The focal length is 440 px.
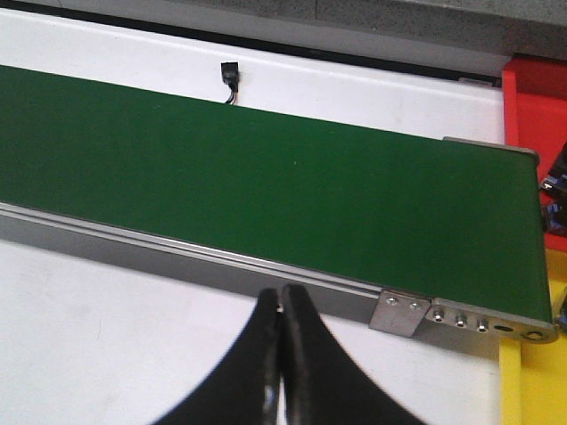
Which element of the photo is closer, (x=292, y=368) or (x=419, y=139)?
(x=292, y=368)

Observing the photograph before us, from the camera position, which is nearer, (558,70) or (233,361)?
(233,361)

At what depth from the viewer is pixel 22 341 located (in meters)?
0.352

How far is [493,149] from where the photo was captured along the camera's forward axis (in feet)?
1.213

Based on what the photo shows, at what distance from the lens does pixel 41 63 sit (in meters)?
0.552

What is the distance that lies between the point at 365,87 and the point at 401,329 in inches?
11.62

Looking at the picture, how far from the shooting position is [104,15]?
0.596 meters

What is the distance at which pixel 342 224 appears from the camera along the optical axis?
0.329 metres

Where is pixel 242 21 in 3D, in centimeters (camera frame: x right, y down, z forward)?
(-5.1, -23.6, 53.9)

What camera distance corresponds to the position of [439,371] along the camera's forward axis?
0.335 meters

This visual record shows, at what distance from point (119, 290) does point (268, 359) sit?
1.070 feet

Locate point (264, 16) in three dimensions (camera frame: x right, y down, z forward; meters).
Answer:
(-0.023, -0.233, 0.520)

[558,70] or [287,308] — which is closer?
[287,308]

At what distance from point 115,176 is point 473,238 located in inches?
11.05

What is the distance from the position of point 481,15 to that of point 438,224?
24.5 centimetres

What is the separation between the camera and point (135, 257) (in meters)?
0.361

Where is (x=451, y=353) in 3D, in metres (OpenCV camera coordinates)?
(0.129, 0.108, 0.342)

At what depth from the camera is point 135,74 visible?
0.537 m

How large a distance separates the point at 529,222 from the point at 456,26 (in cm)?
23.5

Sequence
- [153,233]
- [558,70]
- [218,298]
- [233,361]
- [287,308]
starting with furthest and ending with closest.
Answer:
[558,70], [218,298], [153,233], [287,308], [233,361]

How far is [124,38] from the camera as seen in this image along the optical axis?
577 mm

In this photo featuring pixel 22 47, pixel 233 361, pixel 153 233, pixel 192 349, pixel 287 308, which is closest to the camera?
pixel 233 361

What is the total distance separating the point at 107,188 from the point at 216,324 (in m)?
0.139
